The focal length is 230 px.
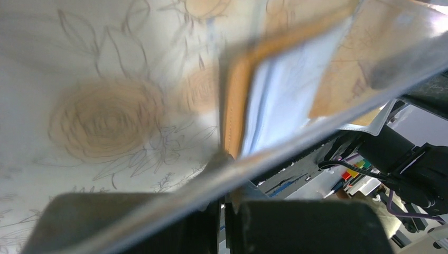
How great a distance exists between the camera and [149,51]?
75mm

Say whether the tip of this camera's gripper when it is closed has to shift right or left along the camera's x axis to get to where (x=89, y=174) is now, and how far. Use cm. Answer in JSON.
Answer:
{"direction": "left", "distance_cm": 5.5}

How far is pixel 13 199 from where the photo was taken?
0.082 metres

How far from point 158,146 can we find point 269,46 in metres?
0.071

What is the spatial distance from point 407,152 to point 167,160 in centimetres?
36.2

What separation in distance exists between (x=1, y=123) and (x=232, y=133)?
3.93 inches

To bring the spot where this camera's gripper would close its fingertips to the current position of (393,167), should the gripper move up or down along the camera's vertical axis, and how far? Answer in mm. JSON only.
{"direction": "down", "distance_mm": 38}

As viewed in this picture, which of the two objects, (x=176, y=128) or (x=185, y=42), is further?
(x=176, y=128)

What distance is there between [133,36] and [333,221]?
0.070m

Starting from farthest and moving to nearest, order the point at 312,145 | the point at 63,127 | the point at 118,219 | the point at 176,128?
the point at 312,145 → the point at 176,128 → the point at 63,127 → the point at 118,219

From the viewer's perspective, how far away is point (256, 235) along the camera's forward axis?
31 millimetres

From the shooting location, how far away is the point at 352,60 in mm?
151

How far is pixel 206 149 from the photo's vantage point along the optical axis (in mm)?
137

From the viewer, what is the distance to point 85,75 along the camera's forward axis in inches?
2.69

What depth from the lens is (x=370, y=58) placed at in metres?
0.149

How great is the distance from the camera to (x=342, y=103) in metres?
0.163

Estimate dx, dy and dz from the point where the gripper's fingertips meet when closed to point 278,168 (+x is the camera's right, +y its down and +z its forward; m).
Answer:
(0.060, 0.024, 0.098)

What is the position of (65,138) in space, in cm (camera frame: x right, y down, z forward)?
(-5.5, 0.3, 7.8)

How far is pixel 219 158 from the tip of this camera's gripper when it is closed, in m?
0.019

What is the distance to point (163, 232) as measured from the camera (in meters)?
0.031

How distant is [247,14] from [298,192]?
0.381m

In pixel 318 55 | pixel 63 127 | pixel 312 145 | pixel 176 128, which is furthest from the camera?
pixel 312 145

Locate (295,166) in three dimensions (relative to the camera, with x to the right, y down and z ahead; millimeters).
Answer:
(87, 45, 279)

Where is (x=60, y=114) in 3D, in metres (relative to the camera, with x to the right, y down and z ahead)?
(-0.053, -0.005, 0.072)

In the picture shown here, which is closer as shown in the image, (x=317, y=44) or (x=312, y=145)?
(x=317, y=44)

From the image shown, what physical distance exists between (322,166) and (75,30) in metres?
0.348

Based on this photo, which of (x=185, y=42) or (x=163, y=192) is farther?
(x=163, y=192)
